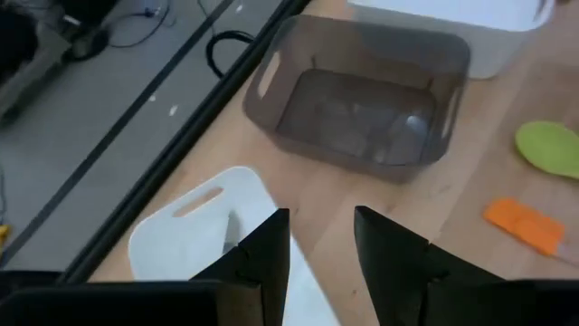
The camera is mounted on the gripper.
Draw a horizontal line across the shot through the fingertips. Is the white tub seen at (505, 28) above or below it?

above

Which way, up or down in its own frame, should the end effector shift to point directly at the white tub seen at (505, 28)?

up

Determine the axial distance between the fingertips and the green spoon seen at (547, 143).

18.4 centimetres

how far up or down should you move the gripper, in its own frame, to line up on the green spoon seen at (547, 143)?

down by 2.2 centimetres

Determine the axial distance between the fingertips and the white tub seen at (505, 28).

19.1 centimetres

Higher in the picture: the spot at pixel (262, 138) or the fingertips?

the spot at pixel (262, 138)

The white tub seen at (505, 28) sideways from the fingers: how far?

right by 18.1 centimetres

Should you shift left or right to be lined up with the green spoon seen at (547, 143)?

right

